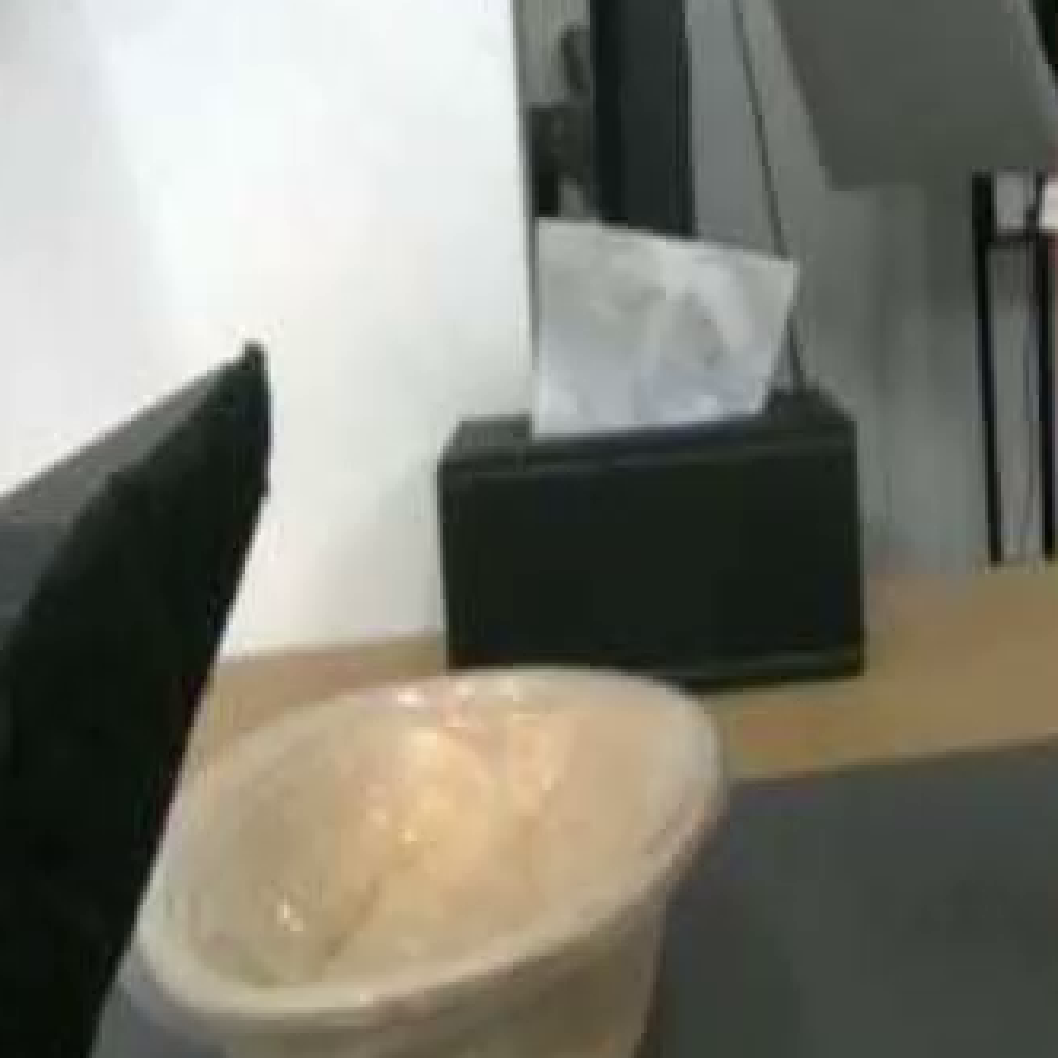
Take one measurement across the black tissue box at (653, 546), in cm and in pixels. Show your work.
True size ≈ 19.1 cm
Endpoints: (445, 561), (858, 533)
Size in pixels = √((858 - 445)² + (561 - 533)²) = 414 px
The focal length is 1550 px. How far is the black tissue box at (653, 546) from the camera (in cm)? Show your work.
Depth = focal length · true size / size in pixels = 1550 · 19.1 / 414 = 71.5 cm
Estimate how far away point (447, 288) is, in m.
0.857
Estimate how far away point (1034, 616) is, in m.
0.796
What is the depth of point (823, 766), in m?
0.631
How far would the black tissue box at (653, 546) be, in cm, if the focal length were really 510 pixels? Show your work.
Depth = focal length · true size / size in pixels = 510 · 19.1 / 414 = 23.5 cm
